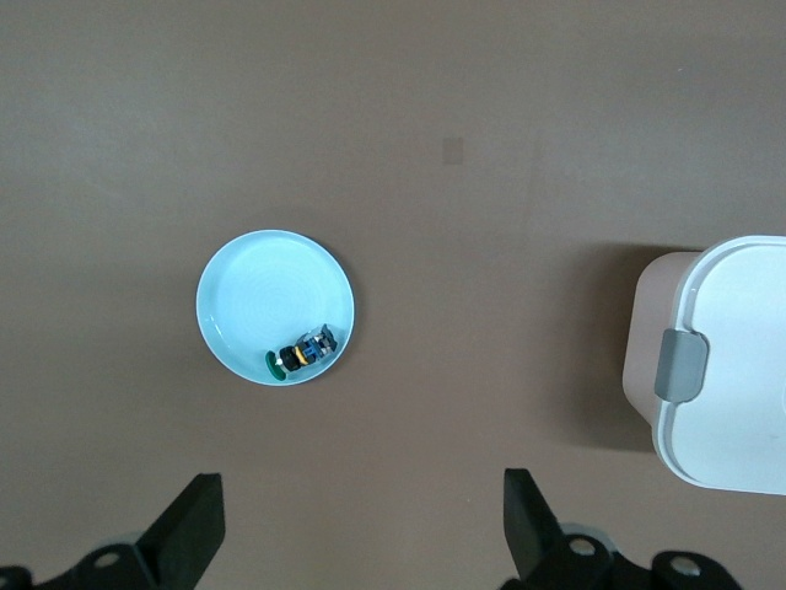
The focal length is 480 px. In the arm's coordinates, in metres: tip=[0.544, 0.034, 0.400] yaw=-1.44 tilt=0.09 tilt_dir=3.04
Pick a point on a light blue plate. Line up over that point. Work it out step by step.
Light blue plate: pixel (272, 285)
Spot straight below the gripper: (395, 291)
Error right in the picture: about -0.146 m
Error up in the picture: about 0.010 m
Picture right, in the arm's axes = (cos(yaw), sin(yaw)) = (cos(-1.44), sin(-1.44)) = (0.130, -0.991)
Picture up, in the arm's axes = (-sin(yaw), cos(yaw)) = (0.991, 0.130)
Move = error right * picture right + error up * picture up = -0.146 * (0.130, -0.991) + 0.010 * (0.991, 0.130) = (-0.009, 0.146) m
New position = tip + move = (0.544, 0.034) + (-0.009, 0.146) = (0.535, 0.180) m
Distance to move = sqrt((-0.009)^2 + 0.146^2) = 0.146 m
Already lined up (within 0.02 m)? 0.146 >= 0.02, so no
